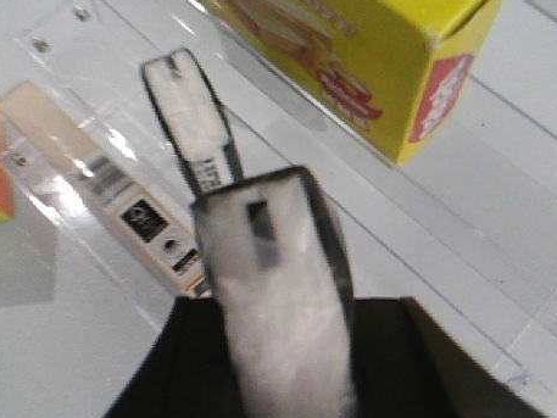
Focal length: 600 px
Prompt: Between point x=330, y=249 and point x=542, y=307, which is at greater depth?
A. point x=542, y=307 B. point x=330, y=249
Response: A

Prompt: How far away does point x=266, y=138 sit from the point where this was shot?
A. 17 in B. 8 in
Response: A

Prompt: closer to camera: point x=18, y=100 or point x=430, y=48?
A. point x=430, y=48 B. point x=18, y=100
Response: A

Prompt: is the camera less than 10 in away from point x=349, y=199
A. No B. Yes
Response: A

